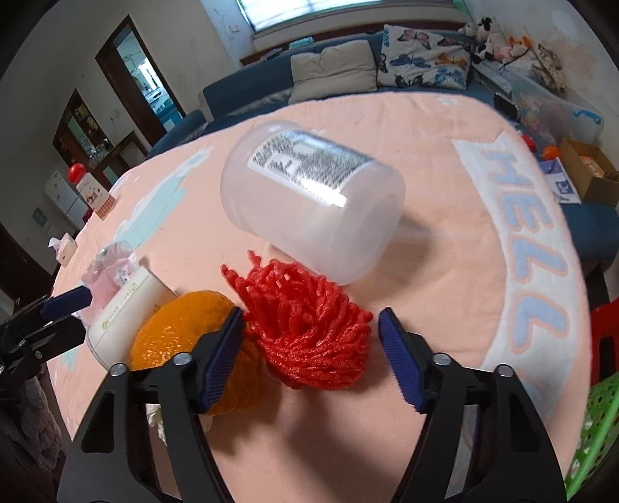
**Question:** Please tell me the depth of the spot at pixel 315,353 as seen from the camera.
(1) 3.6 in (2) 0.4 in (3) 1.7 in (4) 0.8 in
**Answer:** (1) 3.6 in

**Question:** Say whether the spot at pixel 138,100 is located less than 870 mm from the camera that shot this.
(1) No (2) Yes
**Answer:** (1) No

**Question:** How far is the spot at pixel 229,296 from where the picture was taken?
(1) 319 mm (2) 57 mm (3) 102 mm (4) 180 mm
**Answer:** (4) 180 mm

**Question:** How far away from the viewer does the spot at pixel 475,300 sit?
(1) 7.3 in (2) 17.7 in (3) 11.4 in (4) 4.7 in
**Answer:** (4) 4.7 in

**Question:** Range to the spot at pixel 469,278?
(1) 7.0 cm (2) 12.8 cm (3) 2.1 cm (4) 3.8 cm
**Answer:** (2) 12.8 cm

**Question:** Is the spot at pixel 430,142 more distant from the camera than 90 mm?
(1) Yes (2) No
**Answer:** (1) Yes

